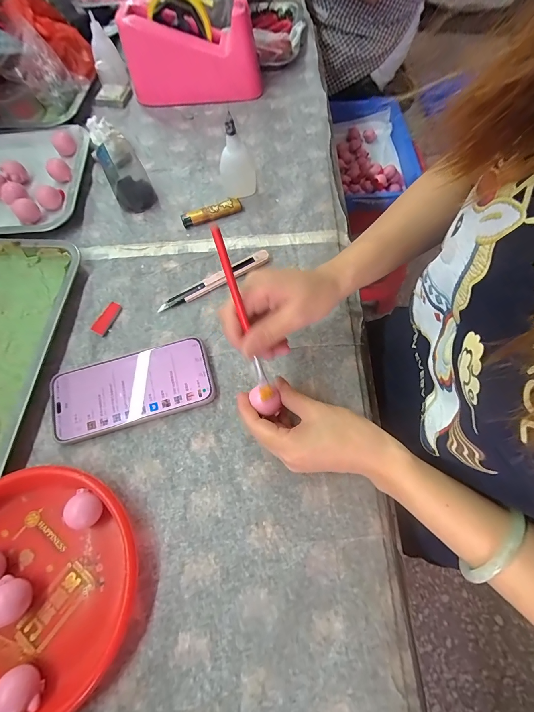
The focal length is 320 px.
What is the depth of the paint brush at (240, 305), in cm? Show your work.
Opposite edges: (214, 224), (268, 398)
True span across the view ≈ 13.5 cm
Span in pixels = sqrt((268 - 214)^2 + (398 - 224)^2) = 182 px
Distance from the camera = focal length * true span / span in pixels = 320 * 13.5 / 182 = 23.7 cm
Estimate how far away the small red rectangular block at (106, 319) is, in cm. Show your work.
Opposite edges: (117, 302), (96, 334)
True span across the view ≈ 4.3 cm
Span in pixels = sqrt((117 - 96)^2 + (334 - 302)^2) = 38 px
Distance from the camera = focal length * true span / span in pixels = 320 * 4.3 / 38 = 36.2 cm
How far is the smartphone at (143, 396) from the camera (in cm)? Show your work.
Opposite edges: (52, 413), (210, 368)
True span across the view ≈ 17.2 cm
Span in pixels = sqrt((210 - 52)^2 + (413 - 368)^2) = 164 px
Distance from the camera = focal length * true span / span in pixels = 320 * 17.2 / 164 = 33.6 cm
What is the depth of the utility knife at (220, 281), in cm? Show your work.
Opposite edges: (158, 310), (268, 254)
True span across the view ≈ 14.8 cm
Span in pixels = sqrt((268 - 158)^2 + (310 - 254)^2) = 123 px
Distance from the camera = focal length * true span / span in pixels = 320 * 14.8 / 123 = 38.5 cm
